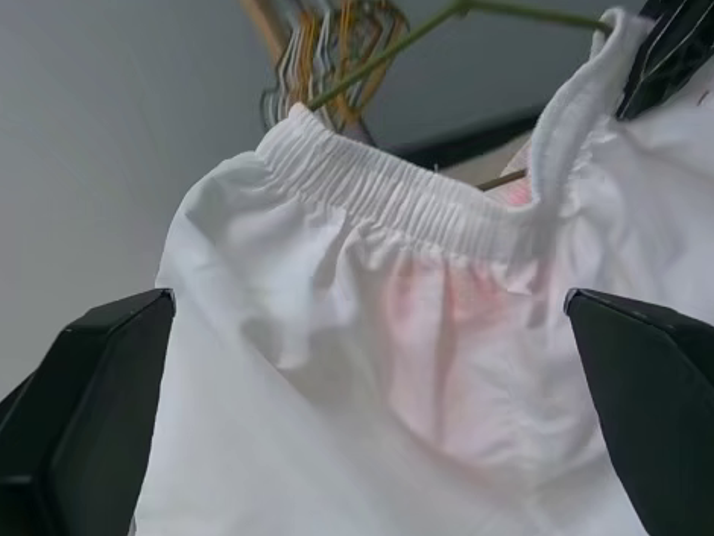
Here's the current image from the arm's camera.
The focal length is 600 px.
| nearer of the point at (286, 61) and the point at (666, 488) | point at (666, 488) |
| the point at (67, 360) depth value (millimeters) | 70 |
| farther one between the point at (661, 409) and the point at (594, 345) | point at (594, 345) |
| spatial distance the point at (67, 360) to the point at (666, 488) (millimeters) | 79 |
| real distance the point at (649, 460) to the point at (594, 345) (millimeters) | 22 |
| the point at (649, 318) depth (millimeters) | 87 |
